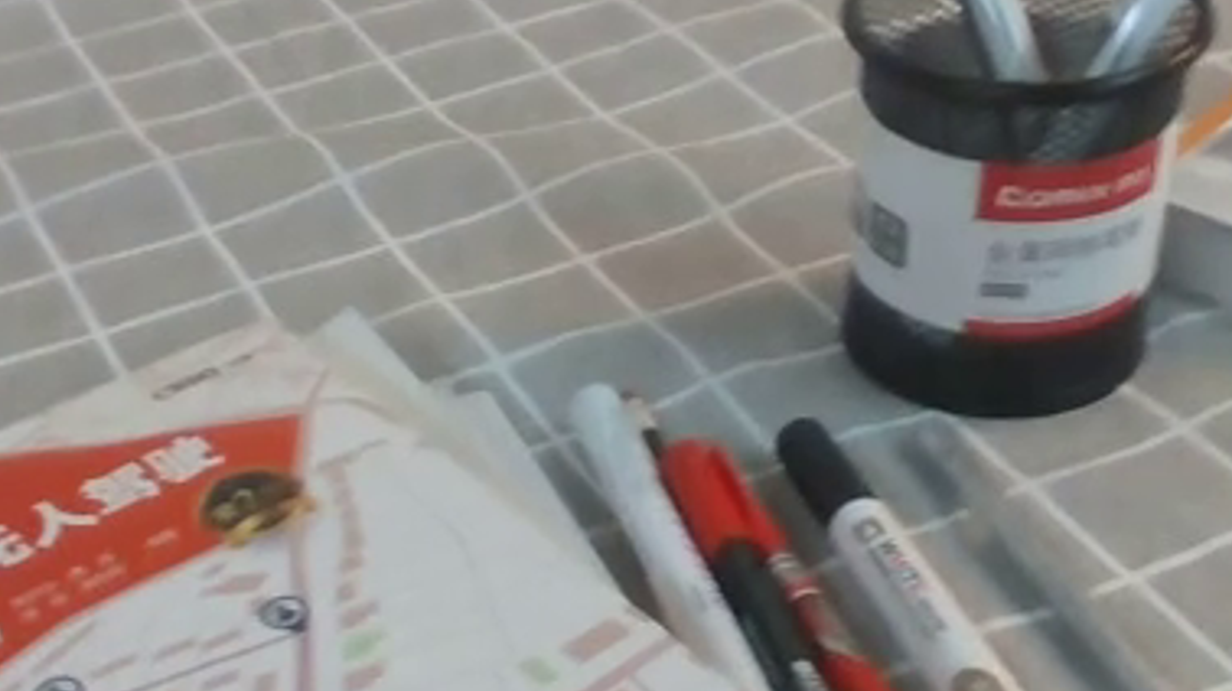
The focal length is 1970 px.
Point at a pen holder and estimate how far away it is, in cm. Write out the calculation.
Location: (1012, 197)
Endpoints: (858, 172), (1168, 172)
Size in the image = 1168 − 858 = 310 px
Physical size ≈ 7.3 cm
Distance = focal length × physical size ÷ size in the image = 1970 × 7.3 ÷ 310 = 46.4 cm
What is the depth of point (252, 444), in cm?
47.8
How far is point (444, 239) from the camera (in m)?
0.59
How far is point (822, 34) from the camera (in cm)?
66.2
